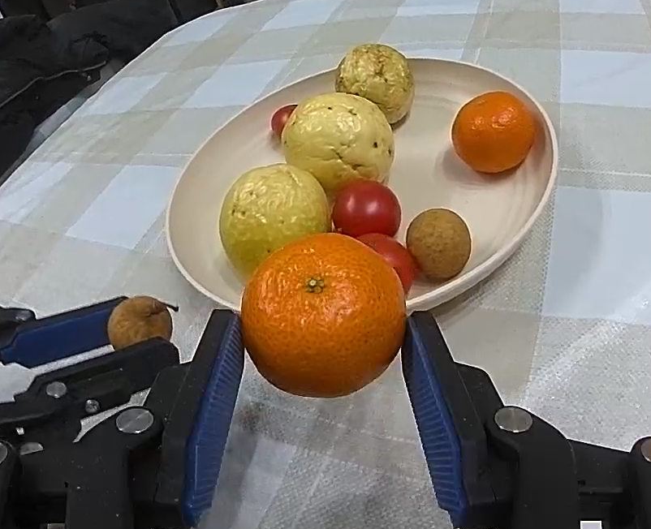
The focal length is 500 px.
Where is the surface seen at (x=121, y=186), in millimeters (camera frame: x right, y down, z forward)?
(-158, -58, 360)

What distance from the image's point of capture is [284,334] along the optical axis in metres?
0.117

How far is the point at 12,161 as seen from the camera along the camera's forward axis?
2.402ft

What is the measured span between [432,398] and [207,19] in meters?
0.662

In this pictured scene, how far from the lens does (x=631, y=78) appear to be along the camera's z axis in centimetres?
27.8

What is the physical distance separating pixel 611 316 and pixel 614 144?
0.119 meters

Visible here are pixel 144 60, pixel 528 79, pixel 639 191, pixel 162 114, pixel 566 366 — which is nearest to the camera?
pixel 566 366

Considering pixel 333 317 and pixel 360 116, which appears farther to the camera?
pixel 360 116

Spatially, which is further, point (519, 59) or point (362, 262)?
point (519, 59)

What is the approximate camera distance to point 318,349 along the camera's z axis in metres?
0.116

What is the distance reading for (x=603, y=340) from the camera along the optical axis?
0.177 metres

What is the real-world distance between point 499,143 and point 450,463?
7.51 inches

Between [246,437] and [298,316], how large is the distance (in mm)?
103

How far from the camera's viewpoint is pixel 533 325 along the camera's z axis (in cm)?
19.3

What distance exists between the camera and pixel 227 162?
30.3 centimetres

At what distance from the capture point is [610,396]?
16.1 cm

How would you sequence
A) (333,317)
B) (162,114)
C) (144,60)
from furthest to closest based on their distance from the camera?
1. (144,60)
2. (162,114)
3. (333,317)

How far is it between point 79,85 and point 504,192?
0.879m

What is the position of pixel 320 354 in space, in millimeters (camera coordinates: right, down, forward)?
(-1, 21, 116)

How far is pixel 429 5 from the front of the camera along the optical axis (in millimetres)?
436

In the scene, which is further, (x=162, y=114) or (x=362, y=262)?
(x=162, y=114)

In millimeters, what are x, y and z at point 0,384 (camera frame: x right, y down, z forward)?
(-197, 79, 252)

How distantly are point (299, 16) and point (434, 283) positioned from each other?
0.418 metres
